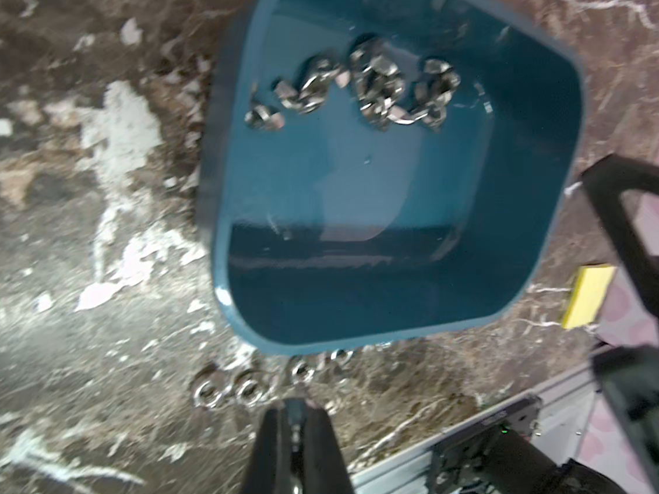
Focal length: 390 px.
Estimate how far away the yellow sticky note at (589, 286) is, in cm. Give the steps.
Physical size: about 8.2 cm
Opposite edges: (574, 327), (599, 264)
Apparent size = sqrt((599 - 574)^2 + (327 - 264)^2) = 68 px
Depth = focal length * physical size / apparent size = 390 * 8.2 / 68 = 47.0 cm
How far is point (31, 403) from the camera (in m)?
0.191
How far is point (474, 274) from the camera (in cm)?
28.8
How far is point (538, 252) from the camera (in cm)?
26.6
